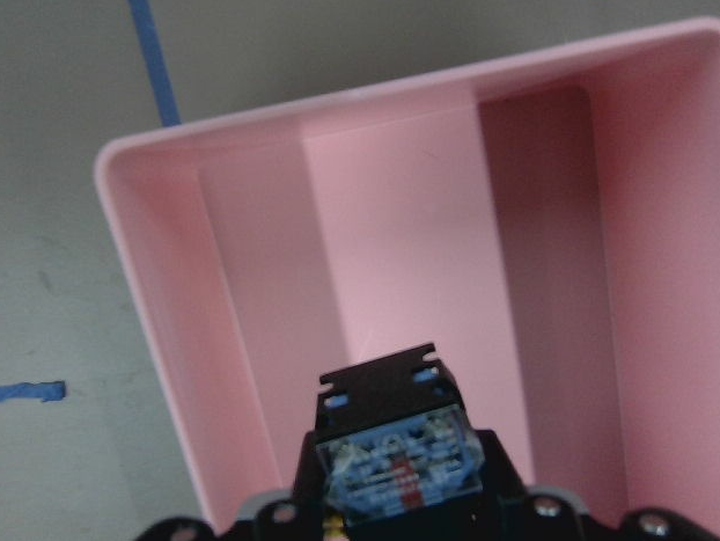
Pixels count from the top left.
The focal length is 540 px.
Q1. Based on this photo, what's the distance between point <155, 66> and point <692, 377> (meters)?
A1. The Euclidean distance from point <155, 66> to point <692, 377> measures 0.31 m.

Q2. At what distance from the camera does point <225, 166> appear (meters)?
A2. The distance from the camera to point <225, 166> is 0.29 m.

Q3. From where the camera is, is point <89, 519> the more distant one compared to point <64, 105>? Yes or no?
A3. Yes

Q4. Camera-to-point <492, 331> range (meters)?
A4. The distance from the camera to point <492, 331> comes out to 0.32 m.

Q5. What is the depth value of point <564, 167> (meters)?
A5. The depth of point <564, 167> is 0.29 m.

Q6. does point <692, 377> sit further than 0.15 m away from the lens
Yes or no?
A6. Yes

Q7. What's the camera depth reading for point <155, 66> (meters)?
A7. In this image, the depth of point <155, 66> is roughly 0.28 m.

